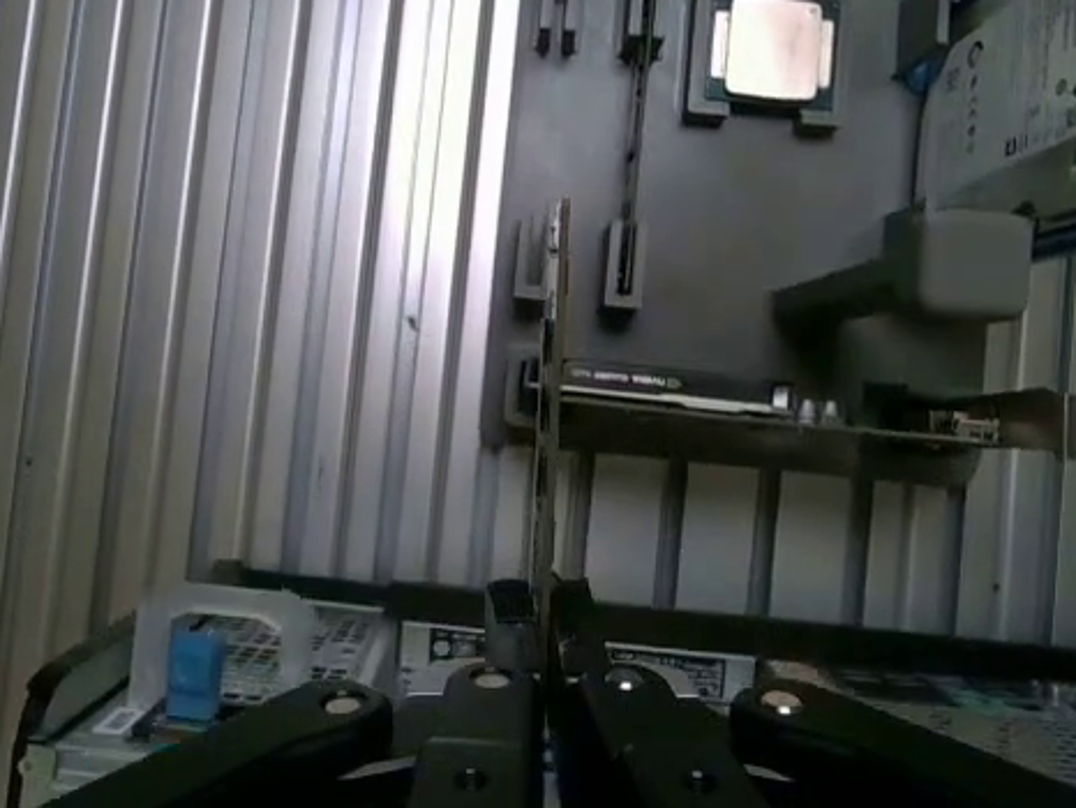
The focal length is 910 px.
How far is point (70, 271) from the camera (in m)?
0.393
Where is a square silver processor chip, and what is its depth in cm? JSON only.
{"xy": [772, 42], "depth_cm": 37.2}
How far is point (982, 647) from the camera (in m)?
0.360
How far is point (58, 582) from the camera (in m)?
0.383
